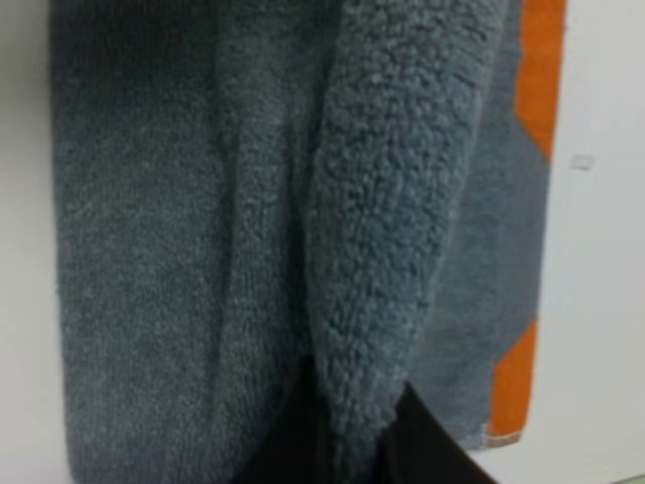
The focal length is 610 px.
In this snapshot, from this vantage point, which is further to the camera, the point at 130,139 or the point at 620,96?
the point at 620,96

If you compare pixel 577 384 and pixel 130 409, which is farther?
pixel 577 384

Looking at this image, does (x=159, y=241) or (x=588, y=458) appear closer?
(x=159, y=241)

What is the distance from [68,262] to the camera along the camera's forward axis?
0.19m

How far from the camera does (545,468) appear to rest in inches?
10.23

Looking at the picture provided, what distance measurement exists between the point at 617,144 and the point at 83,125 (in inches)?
7.60

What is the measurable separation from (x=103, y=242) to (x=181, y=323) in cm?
3.4

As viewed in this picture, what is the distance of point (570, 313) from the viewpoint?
24.8cm

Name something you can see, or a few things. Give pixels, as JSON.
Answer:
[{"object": "orange band", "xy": [542, 81]}]

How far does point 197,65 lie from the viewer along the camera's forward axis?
0.18 meters

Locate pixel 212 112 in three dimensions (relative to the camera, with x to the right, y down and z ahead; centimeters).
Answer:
(-3.4, -4.0, 18.6)

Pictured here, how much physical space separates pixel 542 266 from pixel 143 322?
0.15 meters

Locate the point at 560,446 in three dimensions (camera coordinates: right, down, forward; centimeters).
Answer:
(9.9, 8.5, 26.0)

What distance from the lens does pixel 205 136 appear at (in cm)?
18.6

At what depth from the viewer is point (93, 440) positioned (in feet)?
0.65

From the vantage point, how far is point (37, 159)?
18.5 cm

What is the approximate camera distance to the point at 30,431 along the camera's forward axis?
198mm

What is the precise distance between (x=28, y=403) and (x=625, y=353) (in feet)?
0.75
